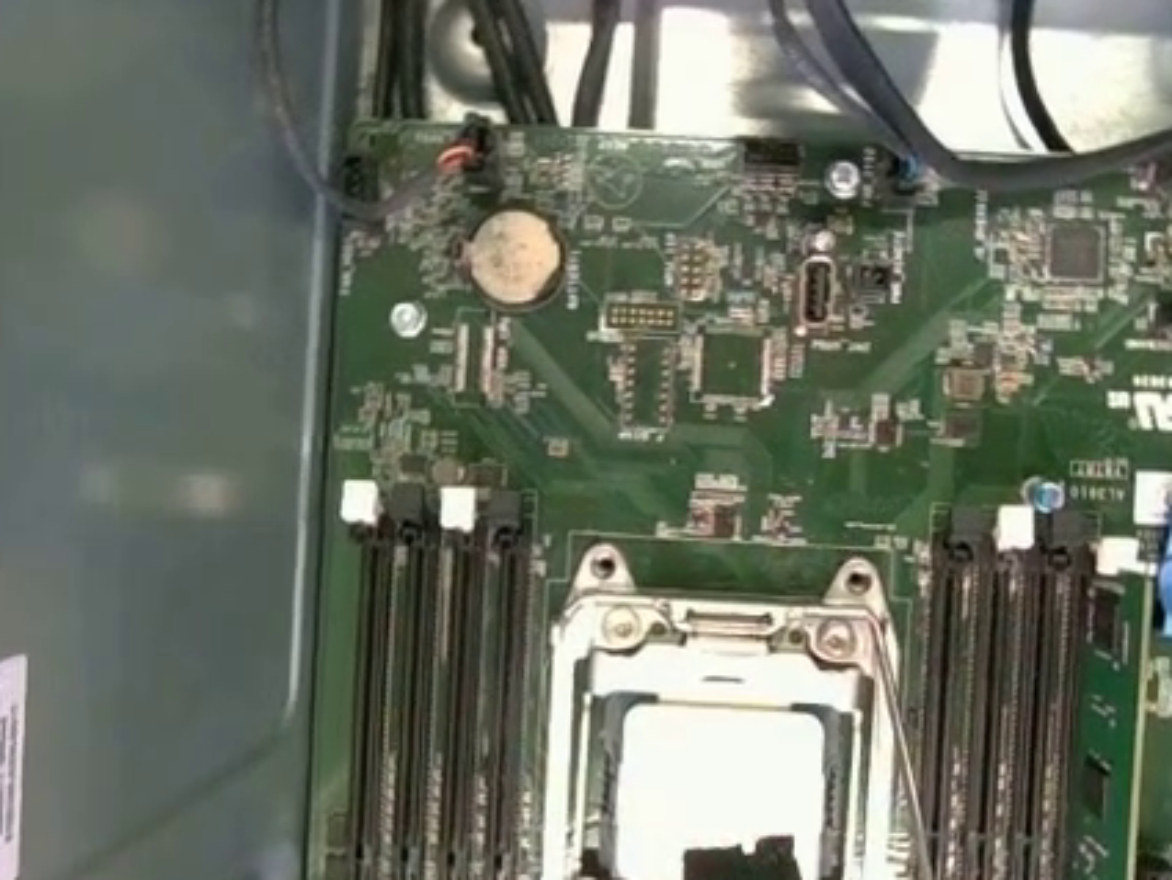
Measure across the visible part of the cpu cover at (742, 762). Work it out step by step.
Real size ≈ 7.8 cm
Endpoints: (546, 764), (904, 761)
Size in the image = √((904 - 546)² + (764 - 761)²) = 358 px
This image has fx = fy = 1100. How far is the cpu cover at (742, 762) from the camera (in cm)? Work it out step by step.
Depth = focal length · real size / size in the image = 1100 · 7.8 / 358 = 24.0 cm
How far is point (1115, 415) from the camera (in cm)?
23.9
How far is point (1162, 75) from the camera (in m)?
0.253
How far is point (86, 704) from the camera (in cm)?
15.6
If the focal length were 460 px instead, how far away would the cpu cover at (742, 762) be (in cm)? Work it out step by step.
Depth = focal length · real size / size in the image = 460 · 7.8 / 358 = 10.0 cm
